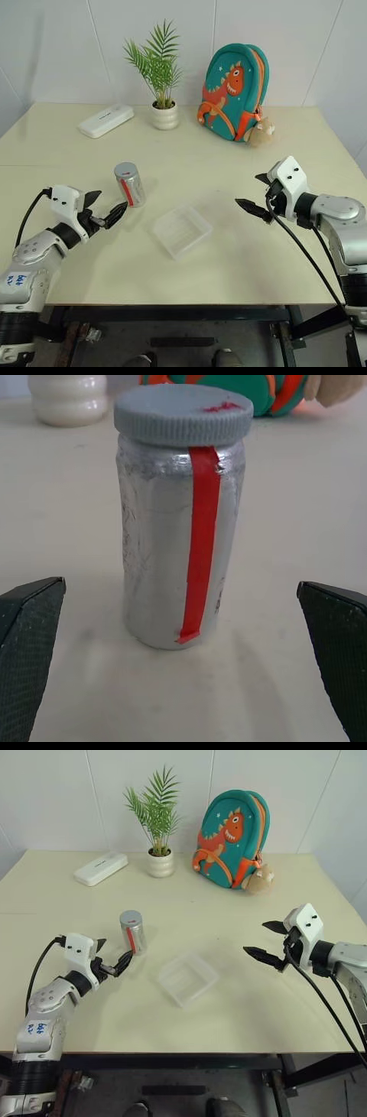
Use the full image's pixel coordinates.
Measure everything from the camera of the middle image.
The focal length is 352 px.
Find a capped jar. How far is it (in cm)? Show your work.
Location: (179, 545)
Endpoints: (121, 517), (237, 517)
Size in the image = 237 − 121 = 116 px
True size ≈ 4.5 cm
Depth = focal length × true size ÷ size in the image = 352 × 4.5 ÷ 116 = 13.7 cm
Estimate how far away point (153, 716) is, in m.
0.138
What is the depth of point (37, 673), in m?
0.079
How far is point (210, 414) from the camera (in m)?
0.111
